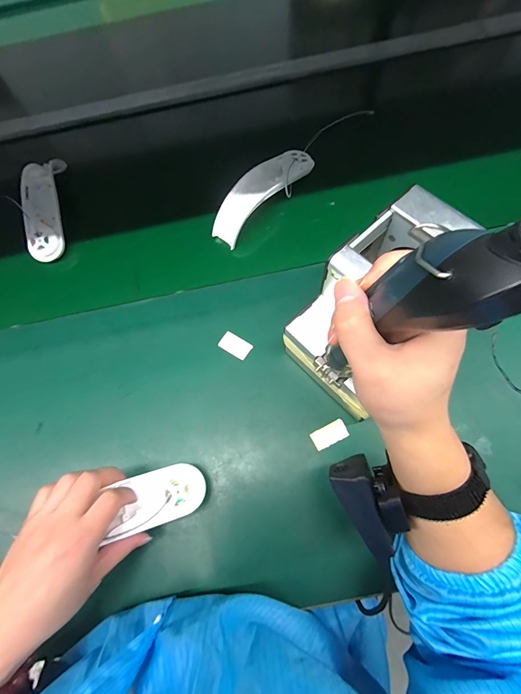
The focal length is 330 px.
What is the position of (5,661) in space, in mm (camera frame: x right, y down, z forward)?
(-189, 234, 243)

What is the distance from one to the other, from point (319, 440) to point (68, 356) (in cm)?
35.0

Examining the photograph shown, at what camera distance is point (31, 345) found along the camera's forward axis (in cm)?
45.3

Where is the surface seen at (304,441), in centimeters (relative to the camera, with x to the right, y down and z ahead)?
(5.2, 11.1, 38.2)

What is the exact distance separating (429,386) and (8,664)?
361mm

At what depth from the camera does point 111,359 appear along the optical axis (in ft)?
1.432

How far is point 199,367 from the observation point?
0.427 meters

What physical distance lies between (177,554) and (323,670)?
182 mm

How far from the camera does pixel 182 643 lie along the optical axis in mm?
251

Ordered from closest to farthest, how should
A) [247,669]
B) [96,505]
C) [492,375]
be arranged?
1. [247,669]
2. [96,505]
3. [492,375]

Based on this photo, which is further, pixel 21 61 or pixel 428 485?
pixel 21 61

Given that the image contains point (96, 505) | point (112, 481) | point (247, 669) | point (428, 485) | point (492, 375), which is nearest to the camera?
point (428, 485)

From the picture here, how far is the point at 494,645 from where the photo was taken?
0.207 metres

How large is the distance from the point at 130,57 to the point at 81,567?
1.111 metres

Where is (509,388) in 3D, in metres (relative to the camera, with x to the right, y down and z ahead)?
(0.284, 0.048, 0.374)

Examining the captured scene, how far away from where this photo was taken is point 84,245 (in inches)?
20.45

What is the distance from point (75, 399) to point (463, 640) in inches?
17.90

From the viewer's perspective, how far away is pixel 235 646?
25.5 centimetres

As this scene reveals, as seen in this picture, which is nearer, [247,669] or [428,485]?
[428,485]

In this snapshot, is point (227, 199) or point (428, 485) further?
point (227, 199)

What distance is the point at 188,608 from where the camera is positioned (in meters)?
0.302

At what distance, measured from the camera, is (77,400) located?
16.95 inches

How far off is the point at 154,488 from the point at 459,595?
27.4 centimetres
